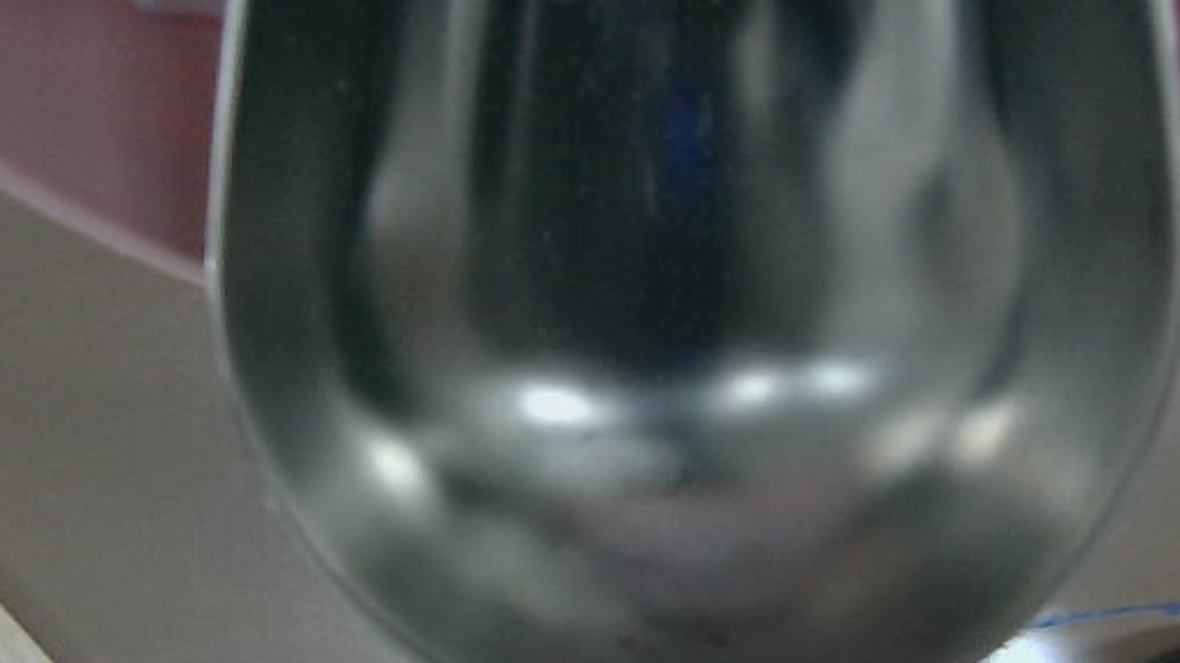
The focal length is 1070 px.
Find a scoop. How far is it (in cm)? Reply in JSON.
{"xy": [694, 246], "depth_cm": 10.8}
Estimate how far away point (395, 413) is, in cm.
11.0
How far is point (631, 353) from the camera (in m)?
0.108
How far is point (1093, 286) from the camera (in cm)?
11.6
